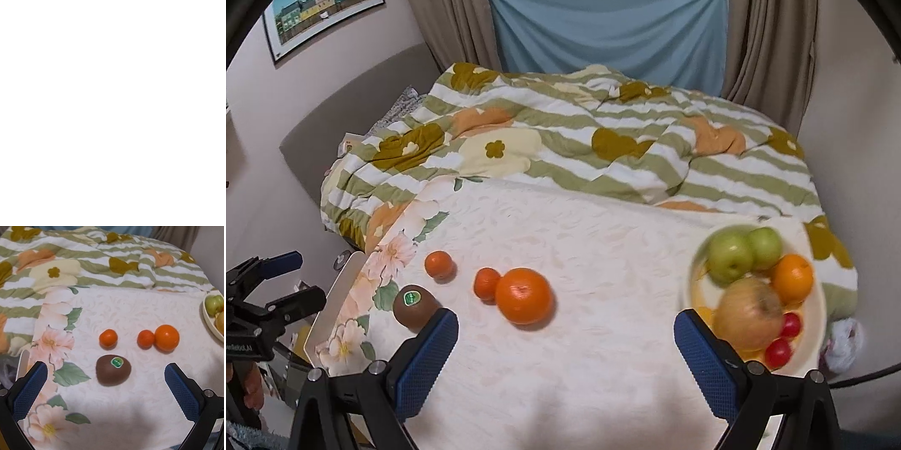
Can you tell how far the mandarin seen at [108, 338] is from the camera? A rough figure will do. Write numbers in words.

Ten inches

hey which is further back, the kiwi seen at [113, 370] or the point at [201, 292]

The point at [201, 292]

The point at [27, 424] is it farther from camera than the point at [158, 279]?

No

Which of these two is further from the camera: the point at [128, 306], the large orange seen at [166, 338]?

The point at [128, 306]

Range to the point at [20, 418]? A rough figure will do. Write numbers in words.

Two inches

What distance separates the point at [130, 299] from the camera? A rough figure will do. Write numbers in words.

Fourteen inches

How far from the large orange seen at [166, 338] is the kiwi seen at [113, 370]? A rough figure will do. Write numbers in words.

Five inches

